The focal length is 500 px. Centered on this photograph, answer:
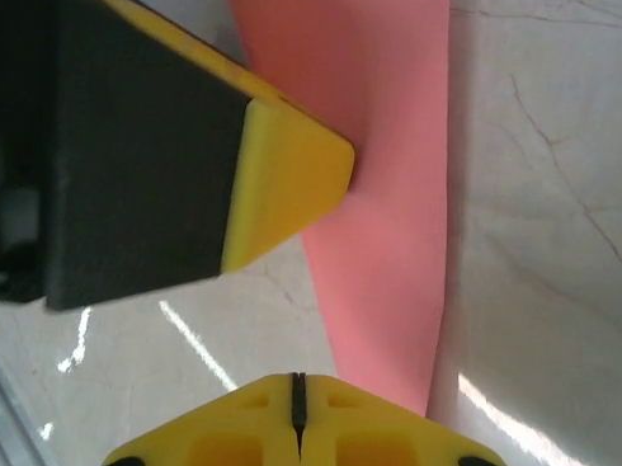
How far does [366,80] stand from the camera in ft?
0.39

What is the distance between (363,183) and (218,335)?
0.07m

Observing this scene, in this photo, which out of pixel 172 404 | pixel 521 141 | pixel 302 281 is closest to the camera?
pixel 521 141

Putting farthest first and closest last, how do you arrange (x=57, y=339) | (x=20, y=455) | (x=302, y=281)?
1. (x=20, y=455)
2. (x=57, y=339)
3. (x=302, y=281)

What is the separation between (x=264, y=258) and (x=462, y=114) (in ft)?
0.22

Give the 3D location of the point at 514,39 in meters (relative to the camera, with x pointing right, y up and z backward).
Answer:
(0.041, 0.039, -0.101)

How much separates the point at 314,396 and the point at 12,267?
0.215 feet

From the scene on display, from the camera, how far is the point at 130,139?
3.23 inches

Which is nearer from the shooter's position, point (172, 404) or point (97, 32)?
point (97, 32)

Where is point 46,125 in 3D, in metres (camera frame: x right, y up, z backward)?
(-0.044, 0.018, -0.081)

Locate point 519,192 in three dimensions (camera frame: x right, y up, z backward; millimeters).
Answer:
(43, 8, -104)

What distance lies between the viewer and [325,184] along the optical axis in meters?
0.11

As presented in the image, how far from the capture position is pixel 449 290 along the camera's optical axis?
0.375 feet

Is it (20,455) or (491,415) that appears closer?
(491,415)

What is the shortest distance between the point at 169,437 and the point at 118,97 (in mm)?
53

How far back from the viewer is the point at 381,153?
0.392 feet

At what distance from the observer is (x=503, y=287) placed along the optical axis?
0.11 meters

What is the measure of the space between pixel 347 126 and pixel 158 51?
57 mm

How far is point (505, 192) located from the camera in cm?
10.5

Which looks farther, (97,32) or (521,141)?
(521,141)

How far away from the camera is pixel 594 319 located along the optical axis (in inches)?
3.89

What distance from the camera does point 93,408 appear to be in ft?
0.66

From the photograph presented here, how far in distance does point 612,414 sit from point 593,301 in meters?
0.02
